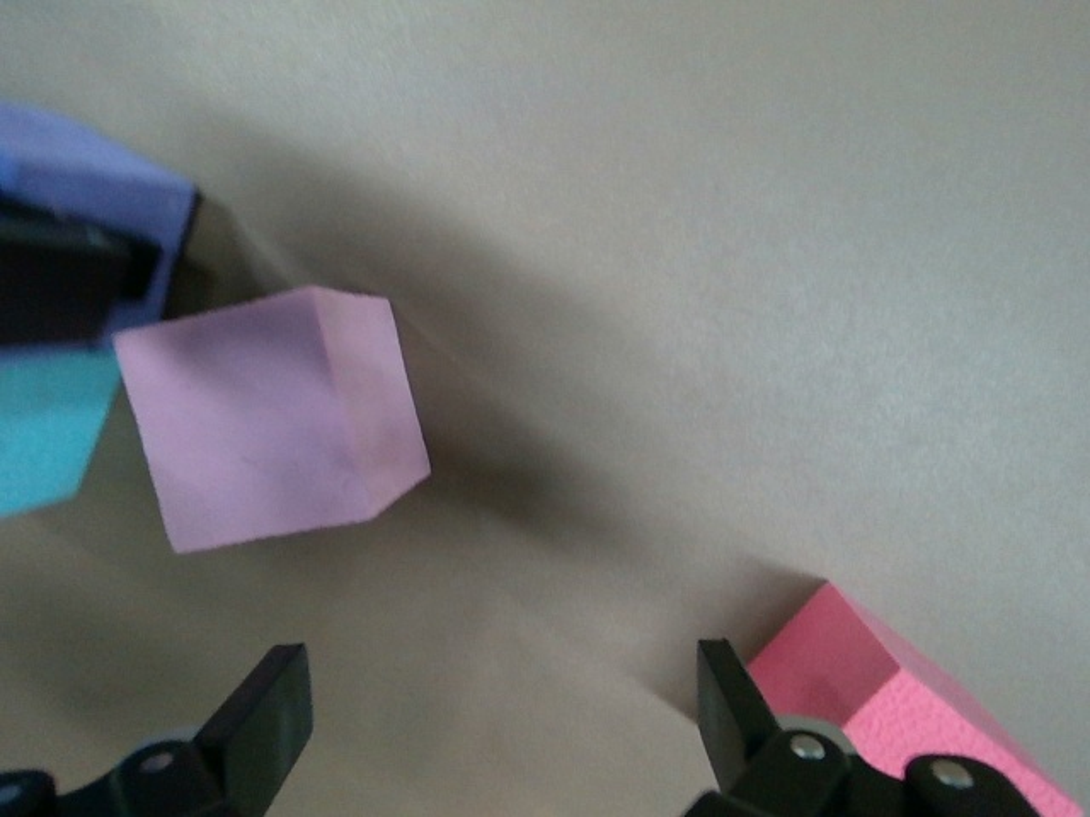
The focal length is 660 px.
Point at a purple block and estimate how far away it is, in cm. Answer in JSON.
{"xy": [275, 434], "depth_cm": 16.4}
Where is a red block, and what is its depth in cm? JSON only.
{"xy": [886, 702], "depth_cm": 16.5}
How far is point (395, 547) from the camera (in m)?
0.236
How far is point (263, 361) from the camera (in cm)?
16.2
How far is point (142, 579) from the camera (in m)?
0.249
